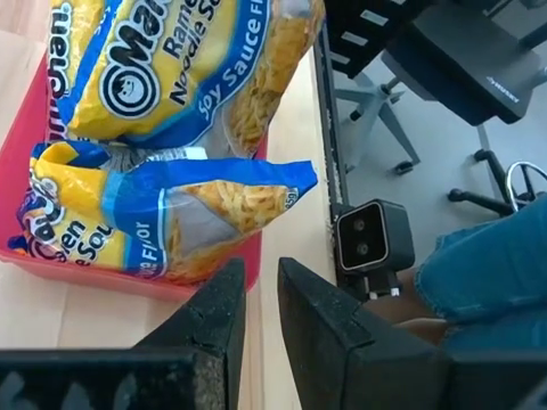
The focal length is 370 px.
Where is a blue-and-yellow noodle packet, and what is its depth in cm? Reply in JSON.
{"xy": [153, 221], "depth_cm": 13.1}
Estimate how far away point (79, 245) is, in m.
0.148
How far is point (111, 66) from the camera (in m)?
0.135
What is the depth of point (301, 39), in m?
0.193
